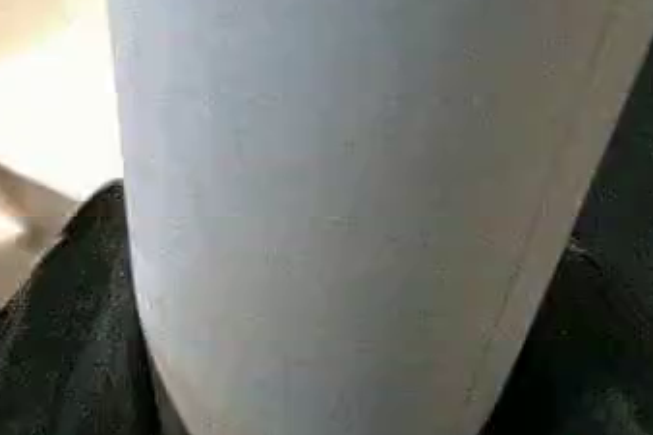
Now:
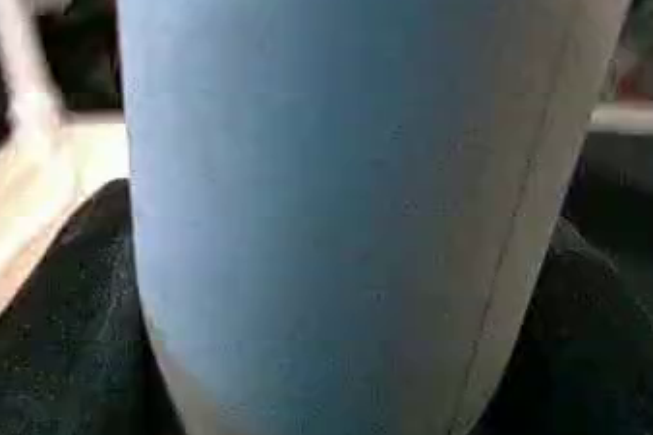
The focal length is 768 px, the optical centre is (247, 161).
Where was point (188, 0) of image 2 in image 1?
moved
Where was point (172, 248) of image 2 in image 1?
moved
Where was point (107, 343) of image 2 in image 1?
on the gripper
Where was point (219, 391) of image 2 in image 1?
moved
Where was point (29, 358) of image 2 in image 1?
on the gripper
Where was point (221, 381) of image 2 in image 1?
moved
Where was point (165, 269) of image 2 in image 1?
moved
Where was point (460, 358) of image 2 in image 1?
on the gripper
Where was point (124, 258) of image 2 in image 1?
on the gripper
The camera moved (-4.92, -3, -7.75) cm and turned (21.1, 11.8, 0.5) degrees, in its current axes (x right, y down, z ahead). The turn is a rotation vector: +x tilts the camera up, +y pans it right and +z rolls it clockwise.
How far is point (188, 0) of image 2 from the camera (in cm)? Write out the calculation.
Same point in image 1: it moved, so can't triangulate
Depth ≈ 5.1 cm
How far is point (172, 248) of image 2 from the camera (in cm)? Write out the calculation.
Same point in image 1: it moved, so can't triangulate
Depth ≈ 6.2 cm
